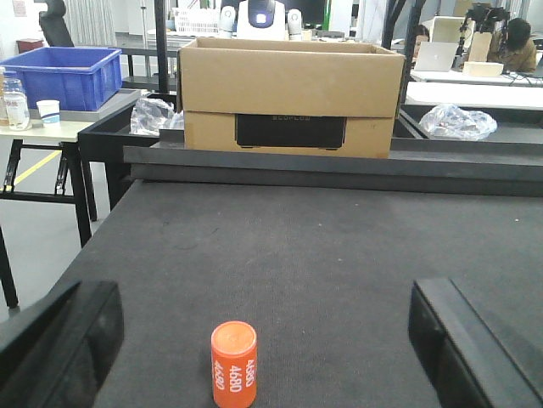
Prompt: Determine the vector, in centimeters, from the camera's origin to the orange cylinder, with components along x right, y down, z forward.
Response: (-3.1, 14.9, 42.0)

